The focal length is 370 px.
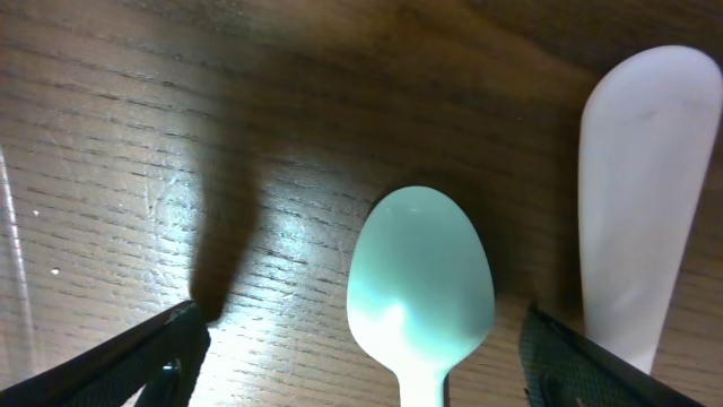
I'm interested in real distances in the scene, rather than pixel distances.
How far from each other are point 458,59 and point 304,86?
2.9 cm

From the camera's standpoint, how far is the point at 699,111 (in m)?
0.066

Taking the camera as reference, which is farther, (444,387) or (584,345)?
(444,387)

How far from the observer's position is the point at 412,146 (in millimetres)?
74

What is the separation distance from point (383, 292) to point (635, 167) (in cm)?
5.5

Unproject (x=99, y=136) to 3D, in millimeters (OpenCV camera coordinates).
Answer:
(-53, -14, 75)

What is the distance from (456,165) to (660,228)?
0.044m

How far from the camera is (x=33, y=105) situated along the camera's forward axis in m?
0.072

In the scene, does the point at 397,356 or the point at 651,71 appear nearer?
the point at 651,71

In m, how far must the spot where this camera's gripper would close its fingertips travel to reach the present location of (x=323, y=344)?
0.012

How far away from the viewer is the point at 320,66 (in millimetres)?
67

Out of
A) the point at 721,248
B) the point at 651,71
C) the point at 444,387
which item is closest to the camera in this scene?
the point at 651,71

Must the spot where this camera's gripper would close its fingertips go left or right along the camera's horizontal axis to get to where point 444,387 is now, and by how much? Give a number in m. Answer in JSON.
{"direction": "right", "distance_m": 0.025}

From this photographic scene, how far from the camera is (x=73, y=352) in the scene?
4.20 inches

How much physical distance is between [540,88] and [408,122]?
2.5 cm

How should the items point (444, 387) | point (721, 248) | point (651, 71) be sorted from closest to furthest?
point (651, 71), point (721, 248), point (444, 387)

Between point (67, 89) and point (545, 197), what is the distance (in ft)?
0.325

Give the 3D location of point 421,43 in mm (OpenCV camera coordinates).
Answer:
(11, -28, 65)

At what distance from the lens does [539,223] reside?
0.081 meters

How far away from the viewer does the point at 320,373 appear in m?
0.107

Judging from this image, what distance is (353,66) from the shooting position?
0.067m

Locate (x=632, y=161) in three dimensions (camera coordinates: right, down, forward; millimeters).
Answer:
(52, -8, 68)

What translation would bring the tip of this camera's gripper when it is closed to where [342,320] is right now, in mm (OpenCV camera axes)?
(-4, -3, 2)

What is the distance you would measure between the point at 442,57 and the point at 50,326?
0.406 ft

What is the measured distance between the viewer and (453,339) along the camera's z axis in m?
0.083
